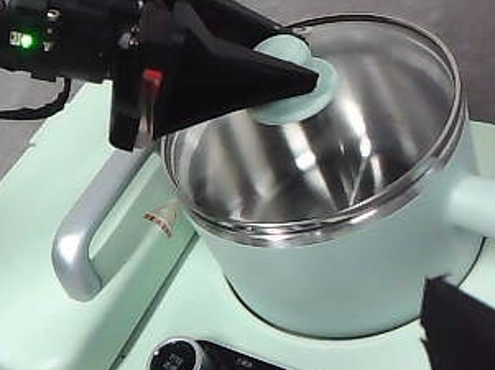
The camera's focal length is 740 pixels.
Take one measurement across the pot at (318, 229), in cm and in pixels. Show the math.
Physical size ≈ 13.4 cm
Opposite edges: (306, 334), (471, 131)
Size in the image = √((471 − 306)² + (334 − 131)²) = 262 px
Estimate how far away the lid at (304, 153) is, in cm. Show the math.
Physical size ≈ 15.1 cm
Opposite edges: (214, 233), (437, 38)
Size in the image = √((437 − 214)² + (233 − 38)²) = 296 px
Depth = focal length × physical size ÷ size in the image = 740 × 15.1 ÷ 296 = 37.8 cm
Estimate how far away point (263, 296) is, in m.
0.392
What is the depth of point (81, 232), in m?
0.427
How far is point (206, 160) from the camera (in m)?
0.412
